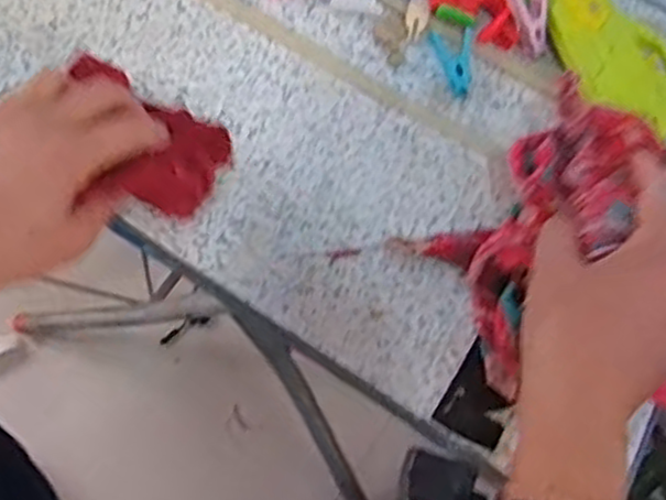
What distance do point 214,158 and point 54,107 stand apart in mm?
99

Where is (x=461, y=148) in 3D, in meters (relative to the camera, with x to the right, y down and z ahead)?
(0.088, -0.070, 0.538)

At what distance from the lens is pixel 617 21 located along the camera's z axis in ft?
1.815

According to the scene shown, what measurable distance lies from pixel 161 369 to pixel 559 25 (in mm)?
568

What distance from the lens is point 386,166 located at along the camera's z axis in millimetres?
525

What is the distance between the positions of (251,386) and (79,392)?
0.191 m

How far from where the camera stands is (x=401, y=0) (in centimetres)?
57.7

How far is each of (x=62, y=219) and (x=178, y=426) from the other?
50.1 centimetres

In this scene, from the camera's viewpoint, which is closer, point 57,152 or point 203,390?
point 57,152

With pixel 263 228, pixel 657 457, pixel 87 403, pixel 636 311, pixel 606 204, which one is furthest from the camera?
pixel 87 403

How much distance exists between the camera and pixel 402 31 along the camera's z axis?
1.864ft

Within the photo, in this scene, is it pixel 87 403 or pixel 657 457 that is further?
pixel 87 403

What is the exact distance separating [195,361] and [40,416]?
17.6 centimetres

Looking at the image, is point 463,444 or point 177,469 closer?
point 463,444

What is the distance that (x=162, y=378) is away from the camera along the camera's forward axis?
891 mm

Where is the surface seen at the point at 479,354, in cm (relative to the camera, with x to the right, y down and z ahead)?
(8.6, 6.1, 47.1)

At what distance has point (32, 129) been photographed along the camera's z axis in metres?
0.412

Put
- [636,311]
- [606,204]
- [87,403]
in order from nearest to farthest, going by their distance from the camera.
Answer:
[636,311] → [606,204] → [87,403]

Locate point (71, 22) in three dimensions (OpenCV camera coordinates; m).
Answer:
(-0.183, -0.159, 0.536)

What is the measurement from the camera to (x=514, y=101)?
561 millimetres

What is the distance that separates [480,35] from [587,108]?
0.140 metres

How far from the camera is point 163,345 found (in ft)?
2.950

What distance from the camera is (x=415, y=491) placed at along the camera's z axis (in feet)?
1.183
